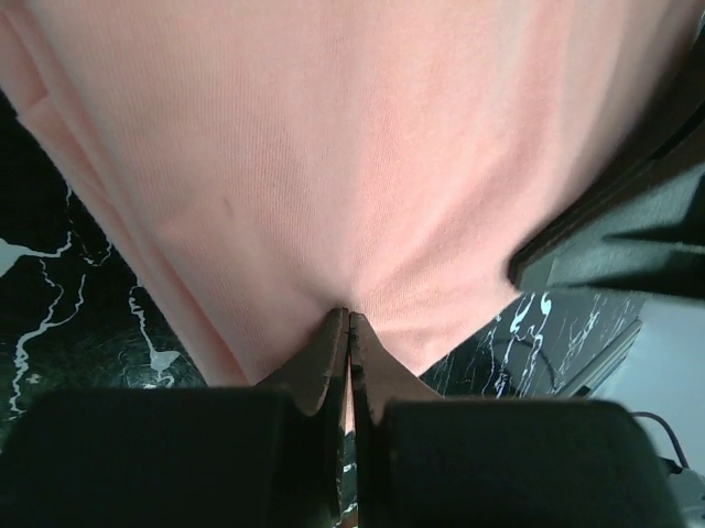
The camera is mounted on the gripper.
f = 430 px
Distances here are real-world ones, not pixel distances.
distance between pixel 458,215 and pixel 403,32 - 2.5 inches
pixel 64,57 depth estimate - 3.0 inches
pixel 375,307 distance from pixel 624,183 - 4.2 inches
